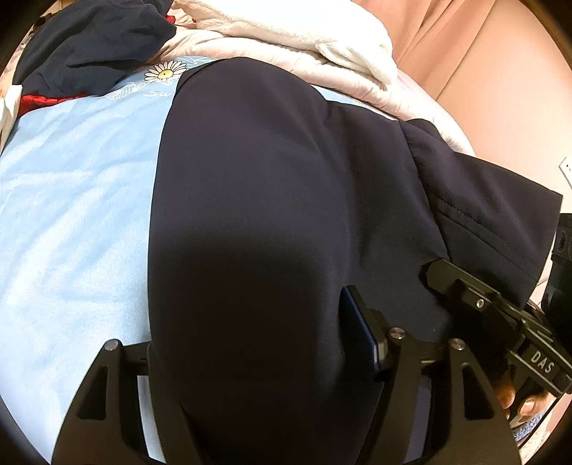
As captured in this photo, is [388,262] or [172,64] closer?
[388,262]

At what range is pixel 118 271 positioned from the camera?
0.405 ft

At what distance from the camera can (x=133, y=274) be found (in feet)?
0.417

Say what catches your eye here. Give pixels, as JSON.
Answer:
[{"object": "large dark navy garment", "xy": [257, 186]}, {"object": "light blue bed sheet", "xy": [72, 215]}]

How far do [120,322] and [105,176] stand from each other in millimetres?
142

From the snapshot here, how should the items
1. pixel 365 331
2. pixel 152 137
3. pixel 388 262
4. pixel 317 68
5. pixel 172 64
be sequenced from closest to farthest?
pixel 365 331 < pixel 388 262 < pixel 152 137 < pixel 172 64 < pixel 317 68

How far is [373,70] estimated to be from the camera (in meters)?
0.393

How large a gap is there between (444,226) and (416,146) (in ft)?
0.250

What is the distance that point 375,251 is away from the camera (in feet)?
0.439

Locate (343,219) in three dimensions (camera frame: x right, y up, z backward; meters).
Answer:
(0.036, 0.009, -0.132)

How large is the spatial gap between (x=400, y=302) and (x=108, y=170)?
0.275m

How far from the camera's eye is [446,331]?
0.118 metres

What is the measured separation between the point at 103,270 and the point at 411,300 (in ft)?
0.715

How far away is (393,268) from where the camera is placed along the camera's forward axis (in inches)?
5.16

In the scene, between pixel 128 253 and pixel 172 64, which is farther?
pixel 172 64

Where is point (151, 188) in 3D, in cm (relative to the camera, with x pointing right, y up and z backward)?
(-11.8, 4.1, -16.7)

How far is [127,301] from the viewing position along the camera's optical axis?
0.116 meters

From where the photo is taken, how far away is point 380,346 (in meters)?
0.062
